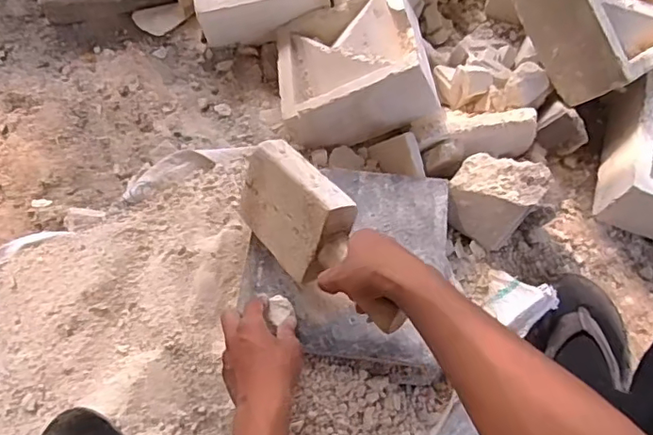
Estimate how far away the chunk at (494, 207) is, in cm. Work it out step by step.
Endpoints: (541, 161), (481, 246)
Physical size ≈ 13.8 cm
Size in the image = √((541 - 481)² + (246 - 161)²) = 104 px
Focal length ≈ 540 px
Depth = focal length × physical size / size in the image = 540 × 13.8 / 104 = 71.7 cm
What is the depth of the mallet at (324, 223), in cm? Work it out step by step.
Endpoints: (248, 162), (405, 320)
Physical size ≈ 24.4 cm
Size in the image = √((405 - 248)² + (320 - 162)²) = 223 px
Depth = focal length × physical size / size in the image = 540 × 24.4 / 223 = 59.1 cm
